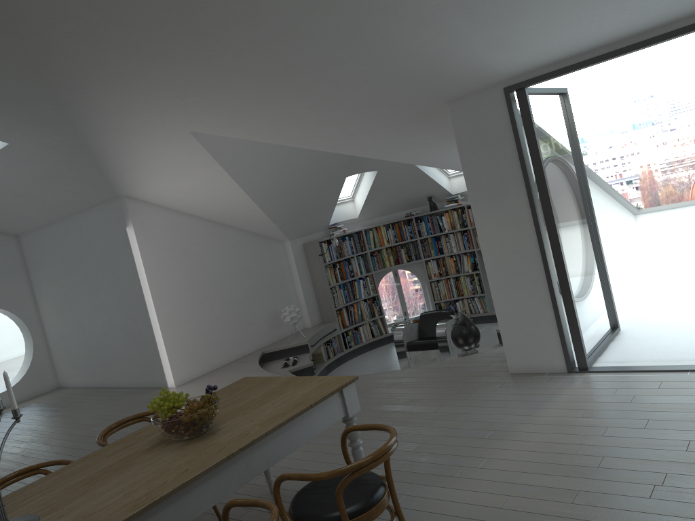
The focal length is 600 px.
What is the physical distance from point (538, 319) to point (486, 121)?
1722mm

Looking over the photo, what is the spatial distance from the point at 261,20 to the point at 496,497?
3.38 m

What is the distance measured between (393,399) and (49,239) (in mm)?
6496

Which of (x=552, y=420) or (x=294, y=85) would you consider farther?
(x=294, y=85)

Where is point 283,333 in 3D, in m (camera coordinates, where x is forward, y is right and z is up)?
(9.57, -1.02, -1.45)

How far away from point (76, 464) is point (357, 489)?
1.51 metres

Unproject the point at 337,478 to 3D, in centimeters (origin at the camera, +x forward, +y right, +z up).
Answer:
(294, -5, -116)

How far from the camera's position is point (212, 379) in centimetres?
790

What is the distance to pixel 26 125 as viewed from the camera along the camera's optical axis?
585cm

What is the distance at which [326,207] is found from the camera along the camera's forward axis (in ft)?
31.9

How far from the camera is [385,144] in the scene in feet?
20.0

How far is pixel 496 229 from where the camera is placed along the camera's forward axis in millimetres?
5148

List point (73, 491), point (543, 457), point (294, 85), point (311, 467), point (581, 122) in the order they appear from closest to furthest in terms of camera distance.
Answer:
point (73, 491), point (543, 457), point (311, 467), point (294, 85), point (581, 122)

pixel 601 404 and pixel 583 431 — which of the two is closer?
pixel 583 431

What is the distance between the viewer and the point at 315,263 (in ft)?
32.6

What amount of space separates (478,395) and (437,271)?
18.1ft

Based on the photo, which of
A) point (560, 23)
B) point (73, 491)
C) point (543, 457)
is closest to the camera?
point (73, 491)

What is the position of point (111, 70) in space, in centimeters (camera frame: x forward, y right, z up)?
(484, -190, 138)

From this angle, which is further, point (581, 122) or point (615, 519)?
point (581, 122)

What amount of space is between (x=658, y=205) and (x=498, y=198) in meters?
17.7

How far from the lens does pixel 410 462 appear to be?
4.06 metres

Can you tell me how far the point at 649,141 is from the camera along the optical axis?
20006 millimetres

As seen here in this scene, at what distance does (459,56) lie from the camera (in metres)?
4.53
